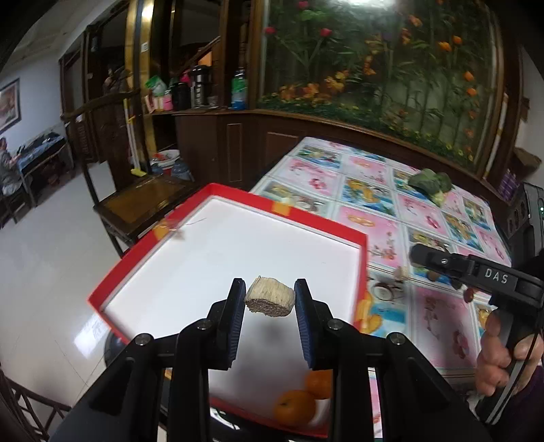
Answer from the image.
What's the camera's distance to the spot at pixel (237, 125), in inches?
About 54.3 inches from the camera.
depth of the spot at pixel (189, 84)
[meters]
Depth: 1.398 meters.
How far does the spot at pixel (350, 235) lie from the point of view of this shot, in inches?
Around 11.6 inches.
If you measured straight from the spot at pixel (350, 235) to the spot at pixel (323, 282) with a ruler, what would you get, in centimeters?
That's roughly 9.0 centimeters.
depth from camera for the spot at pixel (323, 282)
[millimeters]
Depth: 245 millimeters.
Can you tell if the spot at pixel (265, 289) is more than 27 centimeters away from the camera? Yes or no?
no
